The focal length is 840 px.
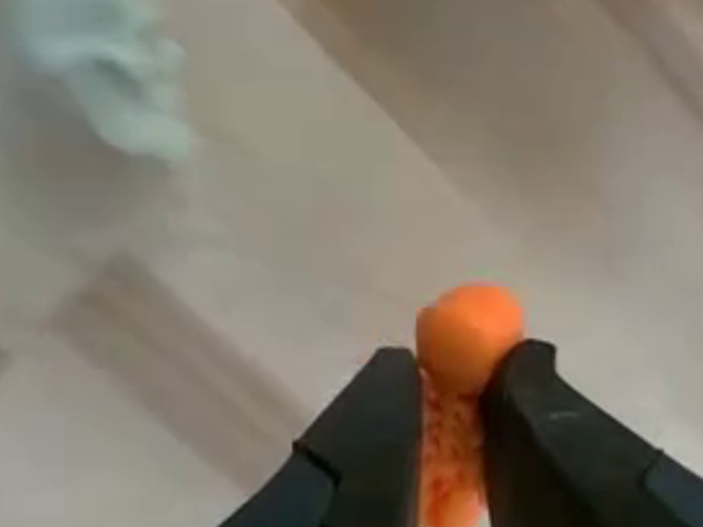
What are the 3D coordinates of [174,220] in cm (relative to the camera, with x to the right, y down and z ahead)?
(-2.8, -0.7, 13.4)

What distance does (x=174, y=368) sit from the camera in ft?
0.460

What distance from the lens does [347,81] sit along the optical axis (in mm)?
130

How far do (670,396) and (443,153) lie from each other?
2.38 inches

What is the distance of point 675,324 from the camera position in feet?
0.471

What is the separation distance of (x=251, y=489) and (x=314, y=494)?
8.3 cm

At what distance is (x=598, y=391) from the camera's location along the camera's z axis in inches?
5.75

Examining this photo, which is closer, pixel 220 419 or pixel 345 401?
pixel 345 401

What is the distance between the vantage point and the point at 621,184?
5.38 inches

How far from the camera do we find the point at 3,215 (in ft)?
0.434

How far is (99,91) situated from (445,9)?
5.3cm

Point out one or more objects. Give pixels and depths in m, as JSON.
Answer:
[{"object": "bright orange trinket", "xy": [463, 391], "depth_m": 0.106}]

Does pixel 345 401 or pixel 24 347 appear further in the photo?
pixel 24 347

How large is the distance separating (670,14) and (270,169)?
2.68 inches

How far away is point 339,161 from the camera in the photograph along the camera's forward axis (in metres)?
0.133

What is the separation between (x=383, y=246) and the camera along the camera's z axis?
0.137 meters

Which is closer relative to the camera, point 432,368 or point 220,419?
point 432,368

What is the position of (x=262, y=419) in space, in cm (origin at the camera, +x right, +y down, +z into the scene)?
(-1.5, 2.6, 14.4)
